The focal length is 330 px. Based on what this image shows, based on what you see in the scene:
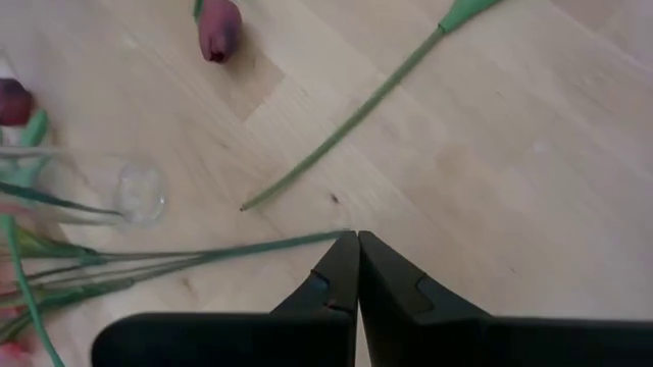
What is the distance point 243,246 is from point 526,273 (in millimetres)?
179

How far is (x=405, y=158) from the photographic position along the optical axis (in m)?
0.209

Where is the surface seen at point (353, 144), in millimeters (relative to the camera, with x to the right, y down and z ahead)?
(17, -28, 219)

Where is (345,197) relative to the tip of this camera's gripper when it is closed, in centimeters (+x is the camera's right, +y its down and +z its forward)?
(0.1, -1.1, 10.8)

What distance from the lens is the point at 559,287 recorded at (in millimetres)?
177

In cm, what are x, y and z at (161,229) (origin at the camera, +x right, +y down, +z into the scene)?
(-13.0, 3.5, 25.8)

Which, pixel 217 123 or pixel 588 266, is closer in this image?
pixel 588 266

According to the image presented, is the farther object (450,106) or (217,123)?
(217,123)

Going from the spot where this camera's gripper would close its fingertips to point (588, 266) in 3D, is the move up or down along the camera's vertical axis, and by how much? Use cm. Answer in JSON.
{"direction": "down", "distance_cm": 2.5}

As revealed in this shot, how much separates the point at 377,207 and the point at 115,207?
0.717ft

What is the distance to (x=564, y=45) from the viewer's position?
0.189 meters

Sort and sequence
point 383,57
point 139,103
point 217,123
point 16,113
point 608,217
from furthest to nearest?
point 16,113 → point 139,103 → point 217,123 → point 383,57 → point 608,217

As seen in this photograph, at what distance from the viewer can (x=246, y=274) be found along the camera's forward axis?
232 millimetres

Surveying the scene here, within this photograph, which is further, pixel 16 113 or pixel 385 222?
pixel 16 113

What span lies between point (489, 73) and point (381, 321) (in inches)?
7.14

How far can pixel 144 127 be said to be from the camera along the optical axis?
0.901ft

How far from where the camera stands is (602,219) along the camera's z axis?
174mm

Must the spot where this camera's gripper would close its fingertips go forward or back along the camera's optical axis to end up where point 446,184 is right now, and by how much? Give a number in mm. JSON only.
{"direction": "forward", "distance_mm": 91}

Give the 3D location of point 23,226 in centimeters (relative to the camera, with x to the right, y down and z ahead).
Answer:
(-27.9, 3.8, 29.9)

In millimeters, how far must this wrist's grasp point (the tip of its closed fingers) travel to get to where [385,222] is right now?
102

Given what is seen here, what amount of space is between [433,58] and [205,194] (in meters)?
0.187

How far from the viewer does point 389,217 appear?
20.7 cm

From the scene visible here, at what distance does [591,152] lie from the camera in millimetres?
180

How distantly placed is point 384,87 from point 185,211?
17.3cm

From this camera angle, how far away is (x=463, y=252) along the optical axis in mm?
193

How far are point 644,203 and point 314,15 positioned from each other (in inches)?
9.07

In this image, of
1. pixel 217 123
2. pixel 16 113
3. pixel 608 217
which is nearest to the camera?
pixel 608 217
